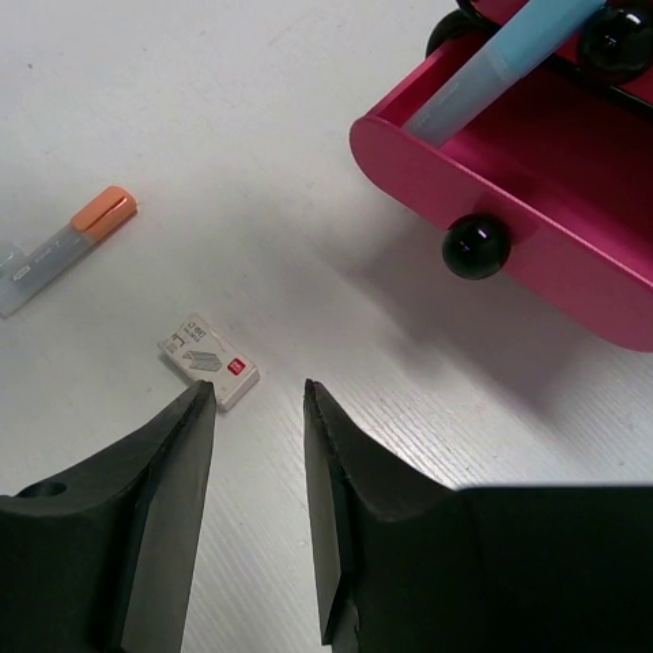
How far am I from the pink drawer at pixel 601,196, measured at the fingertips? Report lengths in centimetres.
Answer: 22.1 cm
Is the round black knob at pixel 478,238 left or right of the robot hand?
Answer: right
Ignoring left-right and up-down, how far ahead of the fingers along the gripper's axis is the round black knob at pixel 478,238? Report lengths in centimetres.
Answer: 10.1 cm
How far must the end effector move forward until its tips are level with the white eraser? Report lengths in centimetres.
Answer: 10.9 cm
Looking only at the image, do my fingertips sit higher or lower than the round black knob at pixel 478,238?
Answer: lower
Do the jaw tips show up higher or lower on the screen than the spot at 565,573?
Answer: higher
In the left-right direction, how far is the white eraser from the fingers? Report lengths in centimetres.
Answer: 4.5 cm to the left
